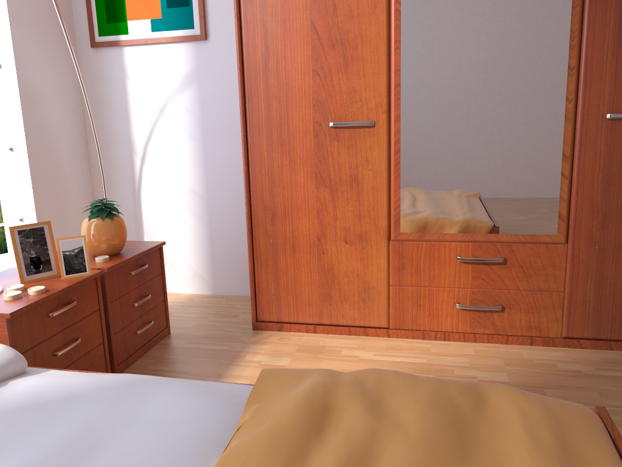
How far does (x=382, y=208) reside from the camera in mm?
2205

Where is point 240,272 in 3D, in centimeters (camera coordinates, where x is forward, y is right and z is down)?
(291, -38, 21)

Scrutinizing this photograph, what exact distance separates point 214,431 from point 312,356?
3.53 feet

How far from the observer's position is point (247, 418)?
110 cm

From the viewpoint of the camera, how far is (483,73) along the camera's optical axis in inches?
79.1

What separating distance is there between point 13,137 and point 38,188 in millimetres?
256

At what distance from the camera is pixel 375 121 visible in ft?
7.02

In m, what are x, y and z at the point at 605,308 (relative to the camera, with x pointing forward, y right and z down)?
(2.09, 1.14, 0.29)

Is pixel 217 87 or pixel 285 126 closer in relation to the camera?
pixel 285 126

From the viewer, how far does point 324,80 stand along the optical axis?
2.15m

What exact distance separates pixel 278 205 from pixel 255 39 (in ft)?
2.23

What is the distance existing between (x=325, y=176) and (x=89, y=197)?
58.4 inches

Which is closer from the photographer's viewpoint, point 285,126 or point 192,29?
point 285,126

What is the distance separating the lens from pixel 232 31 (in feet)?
8.70

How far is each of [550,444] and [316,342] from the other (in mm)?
1377

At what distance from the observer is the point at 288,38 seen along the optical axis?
2.14 meters

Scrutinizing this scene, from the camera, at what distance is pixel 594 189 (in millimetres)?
2014

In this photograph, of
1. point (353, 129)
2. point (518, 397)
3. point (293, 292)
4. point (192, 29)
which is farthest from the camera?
point (192, 29)

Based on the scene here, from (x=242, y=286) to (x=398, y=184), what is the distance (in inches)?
45.4

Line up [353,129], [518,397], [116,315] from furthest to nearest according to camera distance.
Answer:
[353,129] → [116,315] → [518,397]

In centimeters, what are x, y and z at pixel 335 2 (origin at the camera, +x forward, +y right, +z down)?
(208, 9, -89)

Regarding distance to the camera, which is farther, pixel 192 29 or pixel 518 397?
pixel 192 29

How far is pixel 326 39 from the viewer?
211cm
